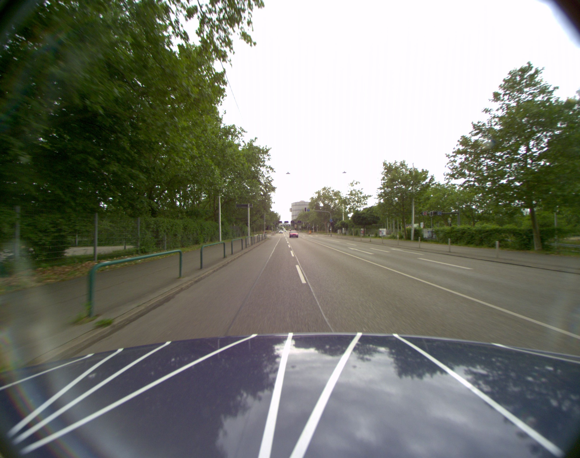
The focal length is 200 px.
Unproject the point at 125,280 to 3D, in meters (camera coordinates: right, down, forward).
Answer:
(-5.39, 1.58, 6.61)

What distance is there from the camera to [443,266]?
9269 millimetres

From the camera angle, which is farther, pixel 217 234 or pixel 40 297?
pixel 217 234

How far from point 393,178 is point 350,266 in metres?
17.3

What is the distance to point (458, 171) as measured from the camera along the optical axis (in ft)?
47.8

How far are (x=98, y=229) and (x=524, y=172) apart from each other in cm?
2131

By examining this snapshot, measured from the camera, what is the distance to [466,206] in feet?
134

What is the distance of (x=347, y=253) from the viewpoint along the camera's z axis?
45.7 ft

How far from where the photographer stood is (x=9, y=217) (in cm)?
569

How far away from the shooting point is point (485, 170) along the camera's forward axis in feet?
41.4

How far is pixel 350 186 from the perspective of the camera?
42970 millimetres

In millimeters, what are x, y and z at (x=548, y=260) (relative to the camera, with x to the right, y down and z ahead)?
(12951, 1465, 10267)

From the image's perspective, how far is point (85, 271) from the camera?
298 inches

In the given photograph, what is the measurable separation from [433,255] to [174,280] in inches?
584

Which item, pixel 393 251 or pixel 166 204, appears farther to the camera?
pixel 166 204

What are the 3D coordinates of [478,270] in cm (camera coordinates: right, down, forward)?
(773, 162, 842)

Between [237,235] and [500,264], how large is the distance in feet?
103

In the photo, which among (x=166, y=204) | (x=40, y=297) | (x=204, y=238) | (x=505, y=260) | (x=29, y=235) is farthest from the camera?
(x=204, y=238)

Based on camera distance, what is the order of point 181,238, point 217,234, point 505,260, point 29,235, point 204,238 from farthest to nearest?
point 217,234 > point 204,238 > point 181,238 > point 505,260 > point 29,235

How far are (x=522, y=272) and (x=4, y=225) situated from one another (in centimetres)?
1749

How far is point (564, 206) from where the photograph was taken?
10857 millimetres

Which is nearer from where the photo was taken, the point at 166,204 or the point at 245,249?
the point at 245,249

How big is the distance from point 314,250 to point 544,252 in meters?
13.8
